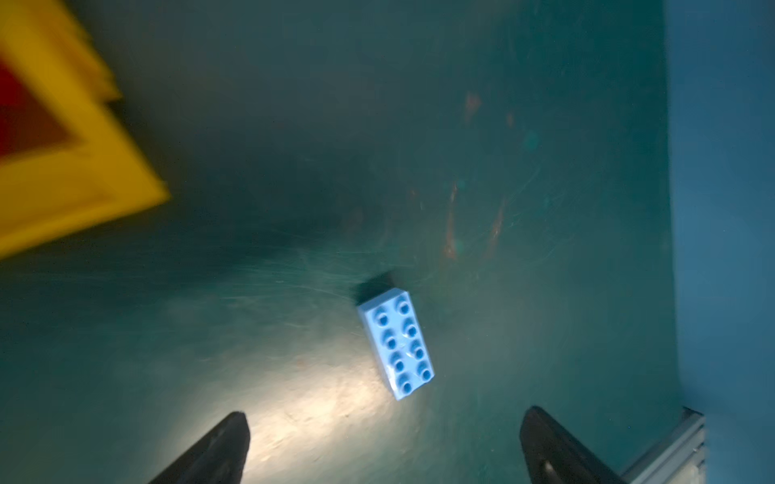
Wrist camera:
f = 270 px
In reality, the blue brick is 35 mm wide.
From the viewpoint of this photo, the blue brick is 176 mm away.
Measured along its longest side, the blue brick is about 67 mm.
